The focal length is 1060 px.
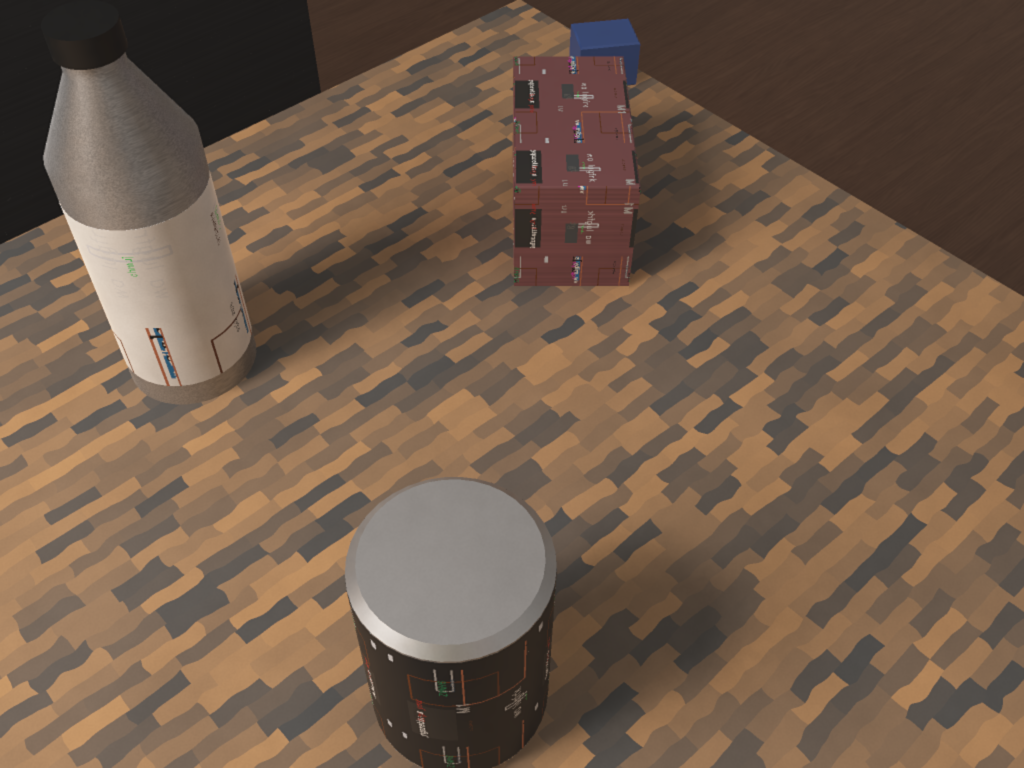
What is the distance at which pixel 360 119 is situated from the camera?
0.713 meters

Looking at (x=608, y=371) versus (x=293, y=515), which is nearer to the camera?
(x=293, y=515)

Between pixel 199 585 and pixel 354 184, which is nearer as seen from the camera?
pixel 199 585

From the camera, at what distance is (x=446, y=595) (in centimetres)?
35.8

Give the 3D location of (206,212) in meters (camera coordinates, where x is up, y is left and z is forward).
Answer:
(0.078, 0.140, 0.485)

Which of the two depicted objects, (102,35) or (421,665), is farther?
(102,35)

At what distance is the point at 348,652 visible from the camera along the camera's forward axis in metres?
0.463

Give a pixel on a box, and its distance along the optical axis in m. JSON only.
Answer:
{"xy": [573, 172], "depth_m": 0.563}

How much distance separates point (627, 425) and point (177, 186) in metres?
0.246

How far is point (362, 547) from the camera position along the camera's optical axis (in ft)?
1.215

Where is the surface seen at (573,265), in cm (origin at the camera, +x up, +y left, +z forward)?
(6.7, -3.5, 59.8)

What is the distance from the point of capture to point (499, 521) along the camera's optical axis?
37.7 cm

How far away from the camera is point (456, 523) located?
377 millimetres

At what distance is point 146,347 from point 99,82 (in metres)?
0.139

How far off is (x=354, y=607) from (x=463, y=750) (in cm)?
8.6

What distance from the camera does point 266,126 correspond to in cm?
70.8

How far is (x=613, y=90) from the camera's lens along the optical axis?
0.611m

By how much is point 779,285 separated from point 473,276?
0.581 feet
